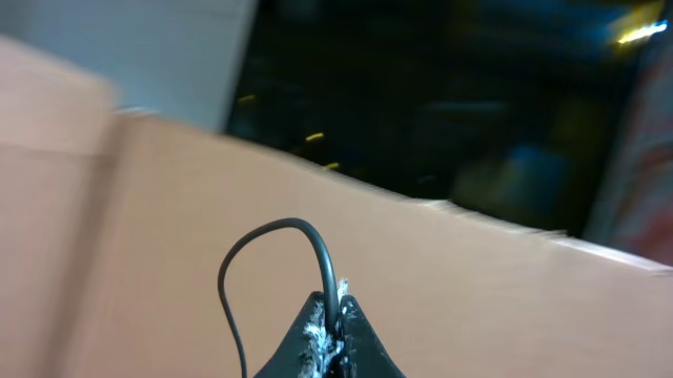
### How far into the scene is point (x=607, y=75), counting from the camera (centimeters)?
About 111.9 centimeters.

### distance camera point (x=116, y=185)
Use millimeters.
The depth is 383 millimeters.

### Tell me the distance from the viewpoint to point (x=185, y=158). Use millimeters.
Close to 389 millimeters.

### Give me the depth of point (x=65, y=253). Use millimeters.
Maybe 367 millimeters.

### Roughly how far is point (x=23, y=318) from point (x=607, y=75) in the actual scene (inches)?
They're about 60.2 inches apart.

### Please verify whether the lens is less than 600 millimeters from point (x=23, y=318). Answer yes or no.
Yes

